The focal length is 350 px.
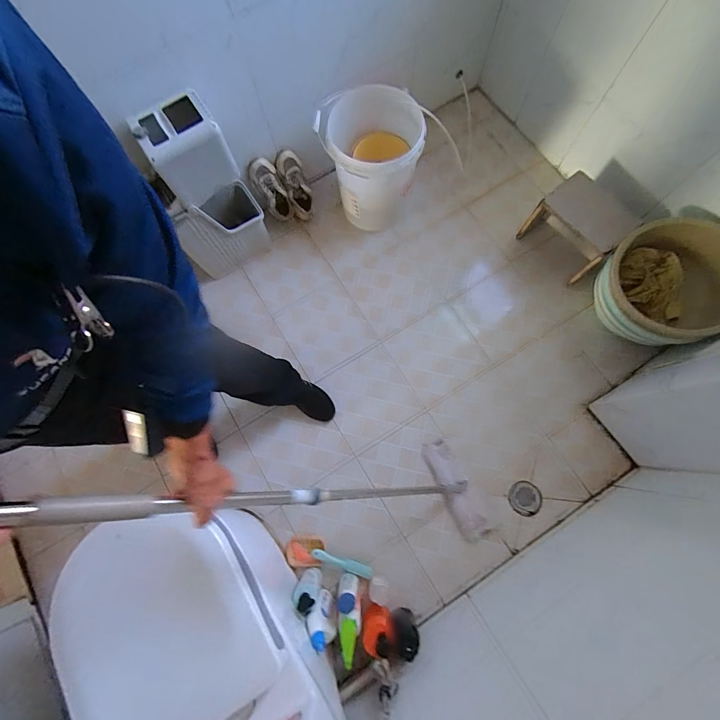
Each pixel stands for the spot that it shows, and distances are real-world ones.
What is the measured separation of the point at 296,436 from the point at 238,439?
0.664 feet

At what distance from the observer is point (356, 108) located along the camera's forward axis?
1179mm

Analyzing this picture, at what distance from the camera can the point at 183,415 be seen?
0.459 m

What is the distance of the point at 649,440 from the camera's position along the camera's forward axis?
1.050 metres

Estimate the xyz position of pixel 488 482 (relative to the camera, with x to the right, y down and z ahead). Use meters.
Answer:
(0.440, 0.417, 1.196)

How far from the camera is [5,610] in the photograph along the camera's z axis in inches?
41.47

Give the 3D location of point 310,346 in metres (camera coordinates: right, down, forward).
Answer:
(-0.187, -0.052, 1.339)

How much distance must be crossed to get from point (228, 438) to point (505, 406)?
39.04 inches

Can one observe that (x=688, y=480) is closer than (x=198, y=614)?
No

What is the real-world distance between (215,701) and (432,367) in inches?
41.21

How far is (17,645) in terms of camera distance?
3.360 ft

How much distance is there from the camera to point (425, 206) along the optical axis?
4.851 feet

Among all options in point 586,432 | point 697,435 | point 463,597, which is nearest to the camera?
point 697,435

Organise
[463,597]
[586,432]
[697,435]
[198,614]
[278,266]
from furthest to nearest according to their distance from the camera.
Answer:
[278,266] > [586,432] > [463,597] > [697,435] > [198,614]

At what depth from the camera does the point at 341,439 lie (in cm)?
125.0

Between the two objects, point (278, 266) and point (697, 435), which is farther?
point (278, 266)

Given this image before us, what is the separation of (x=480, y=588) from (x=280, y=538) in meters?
0.651

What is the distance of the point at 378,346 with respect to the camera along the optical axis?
1.333 metres

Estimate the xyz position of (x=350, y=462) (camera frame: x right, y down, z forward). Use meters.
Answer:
(-0.033, 0.358, 1.225)

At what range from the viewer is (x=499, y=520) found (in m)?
1.173

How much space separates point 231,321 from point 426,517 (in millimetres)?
986

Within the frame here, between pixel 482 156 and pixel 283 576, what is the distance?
5.800 ft
